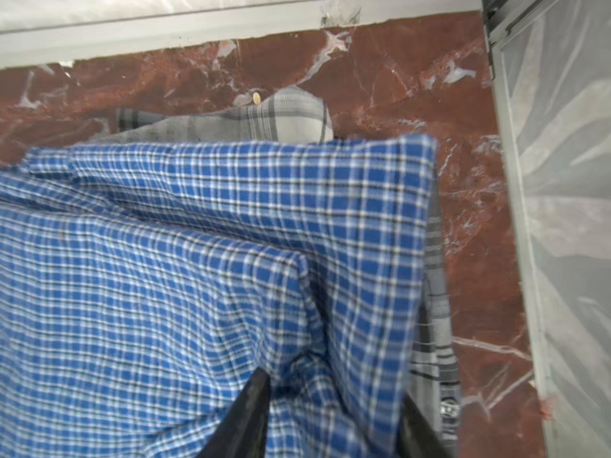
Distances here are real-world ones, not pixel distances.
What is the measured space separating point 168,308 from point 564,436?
35.0cm

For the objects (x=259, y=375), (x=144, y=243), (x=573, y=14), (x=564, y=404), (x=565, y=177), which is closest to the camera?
(x=259, y=375)

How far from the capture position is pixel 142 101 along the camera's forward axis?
16.8 cm

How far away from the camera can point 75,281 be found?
12.0cm

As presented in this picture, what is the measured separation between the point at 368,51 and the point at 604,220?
0.202 meters

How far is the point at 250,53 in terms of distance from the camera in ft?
0.560

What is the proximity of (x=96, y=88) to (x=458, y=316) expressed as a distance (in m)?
0.277

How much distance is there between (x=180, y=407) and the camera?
0.116 meters

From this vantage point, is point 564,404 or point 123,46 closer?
point 123,46

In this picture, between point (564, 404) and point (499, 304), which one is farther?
point (564, 404)

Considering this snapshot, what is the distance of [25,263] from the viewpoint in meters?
0.121

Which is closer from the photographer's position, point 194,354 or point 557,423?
point 194,354

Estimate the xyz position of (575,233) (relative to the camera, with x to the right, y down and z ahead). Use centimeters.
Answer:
(21.5, 0.4, 19.2)

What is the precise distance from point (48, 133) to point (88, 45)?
56 millimetres

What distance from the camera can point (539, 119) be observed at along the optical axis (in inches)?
7.95

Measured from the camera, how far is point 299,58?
17.2cm

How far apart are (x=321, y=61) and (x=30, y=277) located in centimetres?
18.8

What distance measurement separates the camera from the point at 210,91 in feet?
0.558

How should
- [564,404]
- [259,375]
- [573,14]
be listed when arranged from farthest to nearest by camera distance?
[564,404]
[573,14]
[259,375]

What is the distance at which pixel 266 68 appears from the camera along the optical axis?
0.171 meters

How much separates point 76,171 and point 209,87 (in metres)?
0.087

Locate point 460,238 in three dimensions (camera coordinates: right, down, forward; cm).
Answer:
(11.2, 0.7, 17.9)

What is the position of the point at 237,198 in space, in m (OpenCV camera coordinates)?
(-0.026, -0.011, 0.101)
